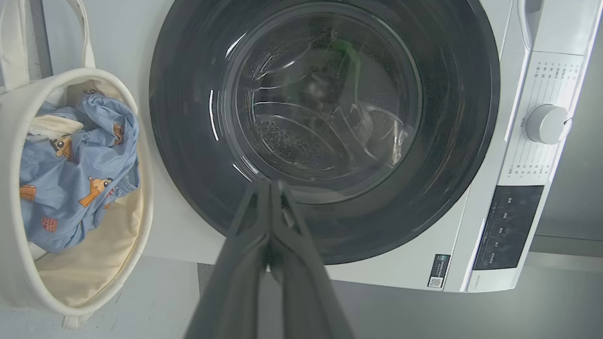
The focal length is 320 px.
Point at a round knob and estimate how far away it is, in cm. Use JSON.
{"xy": [549, 121], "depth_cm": 45.1}
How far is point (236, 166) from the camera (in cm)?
52.3
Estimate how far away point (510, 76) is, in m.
0.44
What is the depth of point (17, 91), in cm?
28.5
